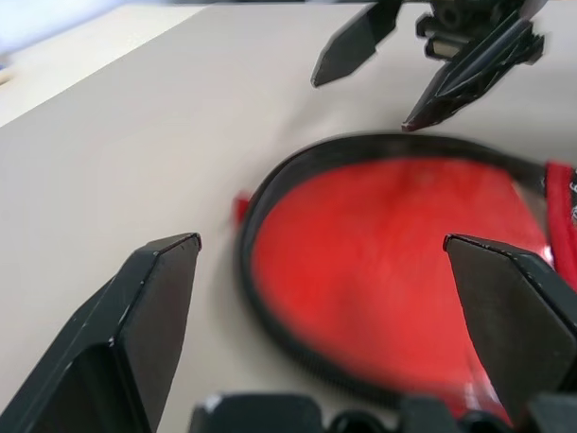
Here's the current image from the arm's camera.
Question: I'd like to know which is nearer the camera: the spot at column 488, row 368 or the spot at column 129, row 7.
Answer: the spot at column 488, row 368

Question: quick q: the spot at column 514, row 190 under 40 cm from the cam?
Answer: yes

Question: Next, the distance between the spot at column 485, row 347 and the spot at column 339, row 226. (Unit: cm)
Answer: ~13.8 cm

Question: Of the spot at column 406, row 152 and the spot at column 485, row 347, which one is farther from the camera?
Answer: the spot at column 406, row 152

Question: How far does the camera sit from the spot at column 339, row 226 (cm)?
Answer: ~21.7 cm

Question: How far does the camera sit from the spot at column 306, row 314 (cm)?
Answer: ~17.3 cm

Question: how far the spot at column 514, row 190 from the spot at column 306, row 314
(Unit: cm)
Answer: ~14.7 cm

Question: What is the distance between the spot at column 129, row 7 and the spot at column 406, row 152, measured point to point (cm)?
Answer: ~77.4 cm

